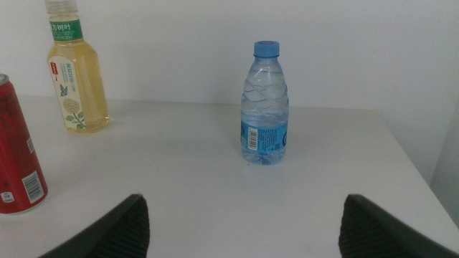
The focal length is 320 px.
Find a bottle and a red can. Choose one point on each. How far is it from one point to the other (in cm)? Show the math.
Bottle: at (265, 97), depth ~ 40.8 cm
Red can: at (23, 185), depth ~ 35.4 cm
Gap in the image plane ~ 28.8 cm
Depth gap = 40.8 - 35.4 = 5.4 cm
Distance = sqrt(gap in the image plane**2 + depth gap**2) = sqrt(28.8**2 + 5.4**2) = 29.3 cm
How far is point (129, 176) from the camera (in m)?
0.431
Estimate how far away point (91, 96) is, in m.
0.527
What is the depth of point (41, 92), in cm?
69.7
